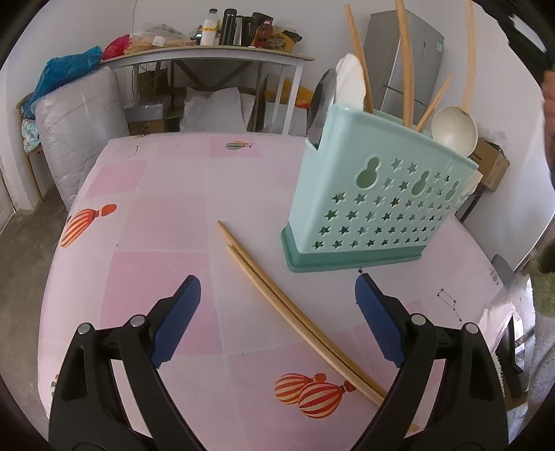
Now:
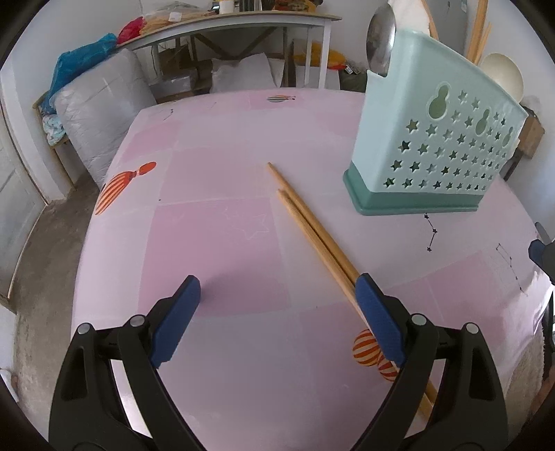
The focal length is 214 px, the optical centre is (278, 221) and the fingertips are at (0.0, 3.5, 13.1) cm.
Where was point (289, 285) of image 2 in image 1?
[221, 333]
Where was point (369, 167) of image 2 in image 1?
[300, 230]
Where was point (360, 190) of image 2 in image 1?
[292, 250]
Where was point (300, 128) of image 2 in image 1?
[250, 180]
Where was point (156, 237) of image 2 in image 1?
[112, 280]
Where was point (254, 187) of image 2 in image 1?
[200, 241]
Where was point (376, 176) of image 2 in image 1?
[304, 240]
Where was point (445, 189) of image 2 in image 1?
[380, 246]
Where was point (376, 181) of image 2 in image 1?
[305, 245]
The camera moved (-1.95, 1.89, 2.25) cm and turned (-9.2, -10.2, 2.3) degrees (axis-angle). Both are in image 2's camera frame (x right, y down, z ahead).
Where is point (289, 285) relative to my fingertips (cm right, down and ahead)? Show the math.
In image 1: (221, 333)
Lens distortion: too large to triangulate
Depth by eye ≈ 12.7 cm
Right of the camera = (x − centre x) × depth / focal length = (289 − 278) × 12.7 / 214 = 0.7 cm
Down from the camera = (y − centre y) × depth / focal length = (285 − 221) × 12.7 / 214 = 3.8 cm
Offset = (right, down, depth) − fingertips = (0.7, 3.8, 12.7) − (0.0, 3.5, 13.1) = (0.7, 0.3, -0.4) cm
Between the fingers? yes
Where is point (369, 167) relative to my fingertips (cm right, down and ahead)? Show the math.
In image 1: (300, 230)
Lens distortion: too large to triangulate
Depth by eye ≈ 14.4 cm
Right of the camera ≈ 6.7 cm
Down from the camera ≈ -4.0 cm
Offset = (right, down, depth) − fingertips = (6.7, -4.0, 14.4) − (0.0, 3.5, 13.1) = (6.7, -7.5, 1.3) cm
Between the fingers? no
